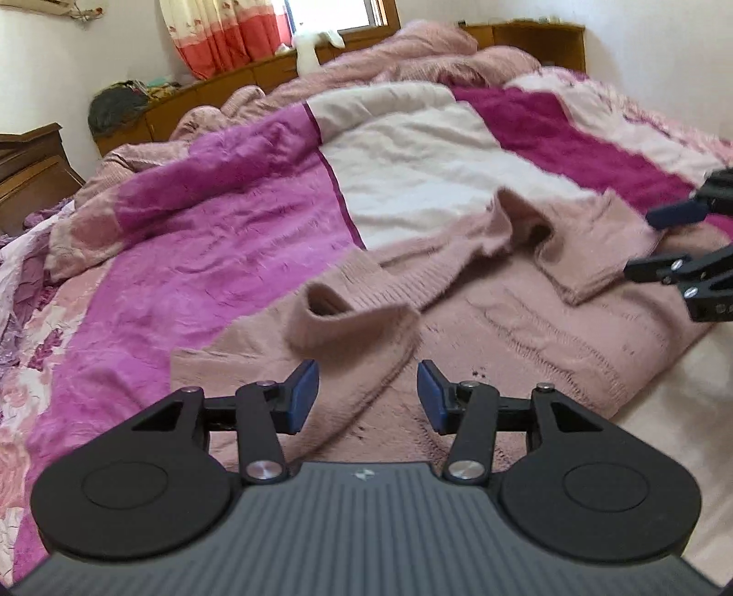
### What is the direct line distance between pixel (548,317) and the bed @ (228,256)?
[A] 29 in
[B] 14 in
B

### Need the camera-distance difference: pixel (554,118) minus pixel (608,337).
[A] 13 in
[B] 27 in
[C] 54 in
A

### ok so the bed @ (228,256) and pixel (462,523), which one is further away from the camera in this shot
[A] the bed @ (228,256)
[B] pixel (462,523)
A

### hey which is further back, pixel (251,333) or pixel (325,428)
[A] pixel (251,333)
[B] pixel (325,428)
A

